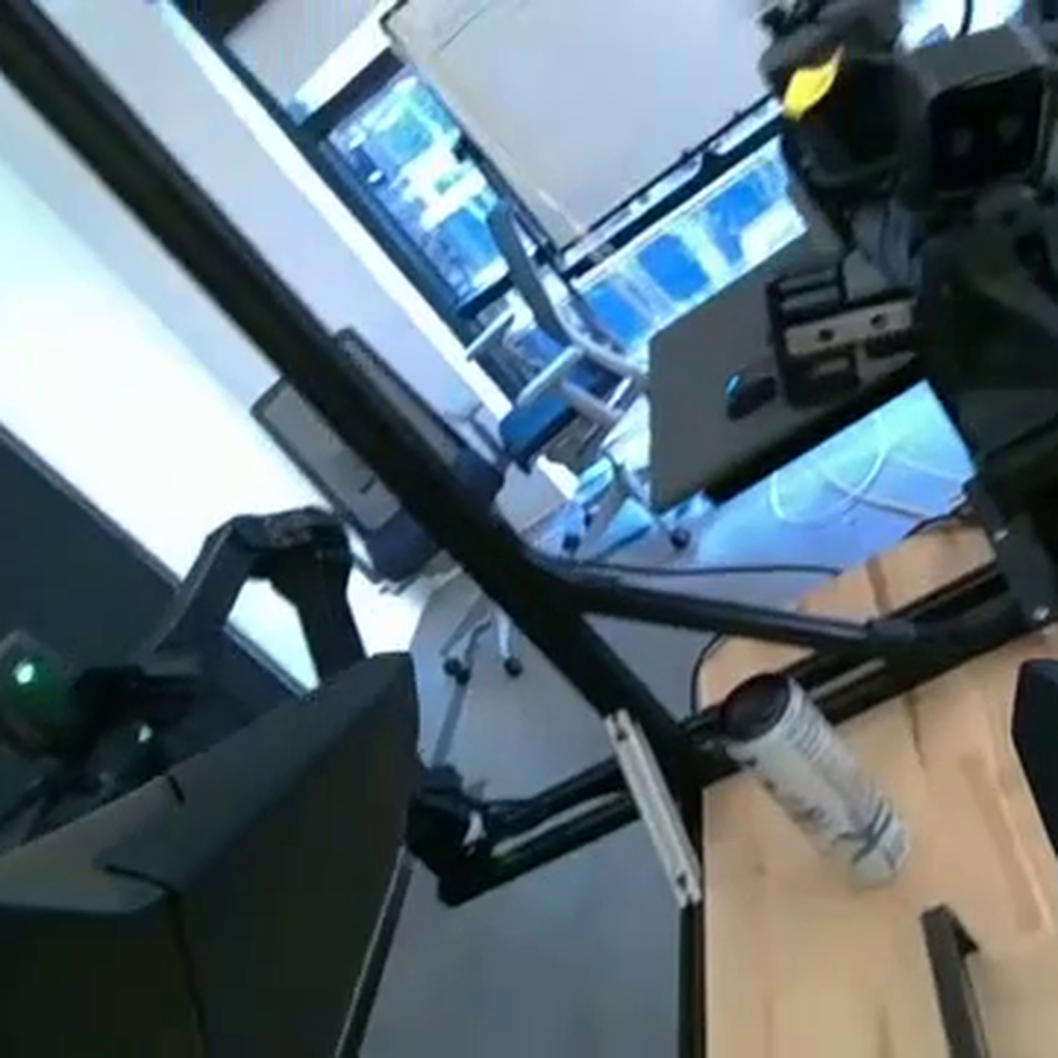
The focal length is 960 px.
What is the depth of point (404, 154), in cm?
350.6
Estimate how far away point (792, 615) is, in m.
0.717
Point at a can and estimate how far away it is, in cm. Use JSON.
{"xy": [786, 745], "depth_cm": 55.7}
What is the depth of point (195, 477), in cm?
293.0
